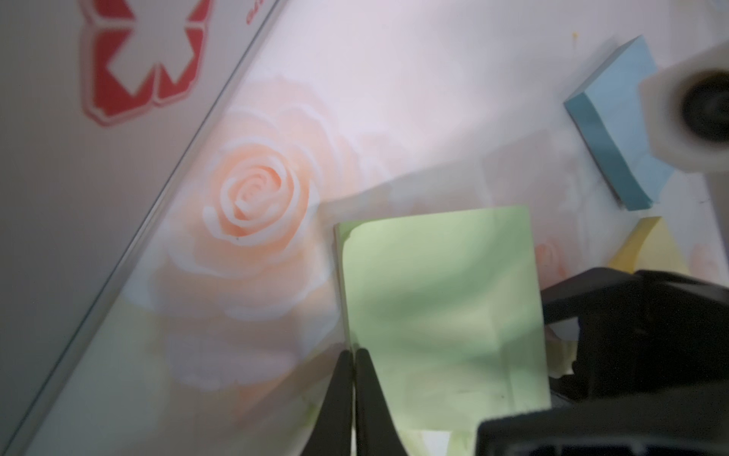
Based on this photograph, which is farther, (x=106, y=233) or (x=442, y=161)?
(x=442, y=161)

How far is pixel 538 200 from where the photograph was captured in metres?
0.140

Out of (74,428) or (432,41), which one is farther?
(432,41)

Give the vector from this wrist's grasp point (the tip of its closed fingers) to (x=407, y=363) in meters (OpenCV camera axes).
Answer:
(0.019, 0.000, 0.001)

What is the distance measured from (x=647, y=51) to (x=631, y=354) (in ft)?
0.594

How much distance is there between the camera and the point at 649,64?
163mm

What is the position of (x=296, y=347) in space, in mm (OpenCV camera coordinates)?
(-23, 44, 96)

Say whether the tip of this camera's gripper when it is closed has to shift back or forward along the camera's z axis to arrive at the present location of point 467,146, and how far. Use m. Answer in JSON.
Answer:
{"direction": "forward", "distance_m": 0.032}

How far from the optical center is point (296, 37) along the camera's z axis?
105 millimetres

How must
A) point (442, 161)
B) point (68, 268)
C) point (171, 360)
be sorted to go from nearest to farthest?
1. point (68, 268)
2. point (171, 360)
3. point (442, 161)

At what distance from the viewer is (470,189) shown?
0.413ft

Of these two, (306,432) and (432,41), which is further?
(432,41)

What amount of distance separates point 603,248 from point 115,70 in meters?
0.224

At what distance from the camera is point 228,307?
0.294 feet

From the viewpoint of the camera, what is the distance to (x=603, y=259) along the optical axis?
153mm

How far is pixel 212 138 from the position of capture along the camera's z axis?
0.092 meters

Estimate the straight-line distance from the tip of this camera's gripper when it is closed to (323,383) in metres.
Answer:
0.015

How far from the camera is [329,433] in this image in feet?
0.198

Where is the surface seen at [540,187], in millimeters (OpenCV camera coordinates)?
(101, -17, 141)

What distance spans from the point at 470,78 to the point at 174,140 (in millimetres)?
134

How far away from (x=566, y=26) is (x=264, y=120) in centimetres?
19.2

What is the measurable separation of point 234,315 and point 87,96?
0.069 m

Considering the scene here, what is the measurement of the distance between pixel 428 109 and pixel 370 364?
0.347ft

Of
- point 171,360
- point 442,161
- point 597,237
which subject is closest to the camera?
point 171,360

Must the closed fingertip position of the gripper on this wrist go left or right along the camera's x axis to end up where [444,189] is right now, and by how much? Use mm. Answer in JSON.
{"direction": "right", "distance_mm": 41}

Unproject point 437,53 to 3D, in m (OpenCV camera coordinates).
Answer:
(0.040, -0.077, 0.126)

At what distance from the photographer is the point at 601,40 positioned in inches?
6.60
